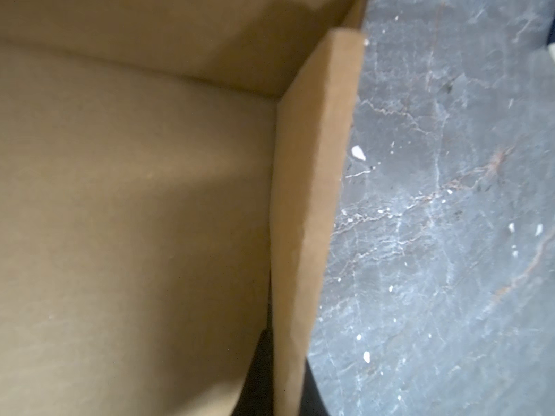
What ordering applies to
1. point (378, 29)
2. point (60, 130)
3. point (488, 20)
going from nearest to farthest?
1. point (60, 130)
2. point (378, 29)
3. point (488, 20)

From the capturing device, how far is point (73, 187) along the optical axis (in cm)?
7.0

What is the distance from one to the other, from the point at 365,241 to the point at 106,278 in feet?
0.36

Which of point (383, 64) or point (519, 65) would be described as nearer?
point (383, 64)

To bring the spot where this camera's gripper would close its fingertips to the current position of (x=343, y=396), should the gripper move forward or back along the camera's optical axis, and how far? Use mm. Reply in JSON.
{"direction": "forward", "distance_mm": 32}

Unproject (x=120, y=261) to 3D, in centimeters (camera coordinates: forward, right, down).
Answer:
(7.7, -5.1, 1.6)

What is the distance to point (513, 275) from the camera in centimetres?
18.6

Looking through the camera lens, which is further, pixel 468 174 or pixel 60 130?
pixel 468 174

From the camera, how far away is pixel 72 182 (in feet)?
0.23

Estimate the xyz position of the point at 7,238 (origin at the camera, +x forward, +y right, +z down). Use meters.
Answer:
(0.066, -0.075, 0.008)

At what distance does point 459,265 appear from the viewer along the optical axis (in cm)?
15.5

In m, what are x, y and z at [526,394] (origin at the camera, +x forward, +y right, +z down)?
(0.227, 0.247, 0.172)

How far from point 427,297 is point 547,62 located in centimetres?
18.4

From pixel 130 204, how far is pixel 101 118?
25 mm

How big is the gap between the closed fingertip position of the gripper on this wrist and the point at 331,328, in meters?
0.04

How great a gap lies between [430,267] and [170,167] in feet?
0.50

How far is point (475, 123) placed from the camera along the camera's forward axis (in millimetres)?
143

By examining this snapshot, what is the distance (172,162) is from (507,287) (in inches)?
10.05

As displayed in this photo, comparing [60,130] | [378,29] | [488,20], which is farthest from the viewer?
[488,20]

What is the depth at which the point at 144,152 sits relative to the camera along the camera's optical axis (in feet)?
0.25

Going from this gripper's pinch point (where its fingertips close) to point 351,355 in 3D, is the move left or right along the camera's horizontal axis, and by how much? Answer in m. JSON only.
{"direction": "right", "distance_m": 0.040}

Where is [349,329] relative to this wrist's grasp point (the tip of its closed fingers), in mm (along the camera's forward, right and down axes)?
(28, 37, 9)

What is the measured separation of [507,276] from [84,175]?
272mm

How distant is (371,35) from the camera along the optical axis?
105mm

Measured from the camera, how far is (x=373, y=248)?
122mm

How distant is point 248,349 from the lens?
9.6cm
